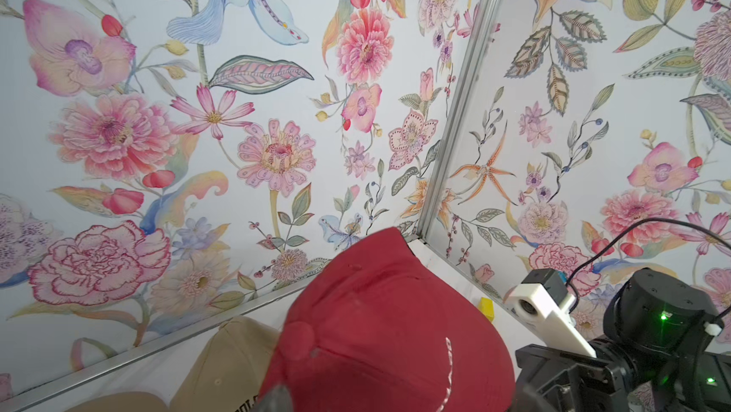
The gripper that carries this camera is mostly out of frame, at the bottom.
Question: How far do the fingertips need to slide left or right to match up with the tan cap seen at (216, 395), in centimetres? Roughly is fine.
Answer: To line the gripper up with the tan cap seen at (216, 395), it needs to move 26 cm to the left.

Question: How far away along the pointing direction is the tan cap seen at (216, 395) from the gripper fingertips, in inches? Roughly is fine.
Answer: The fingertips would draw level with the tan cap seen at (216, 395) after a forward move of 8 in.

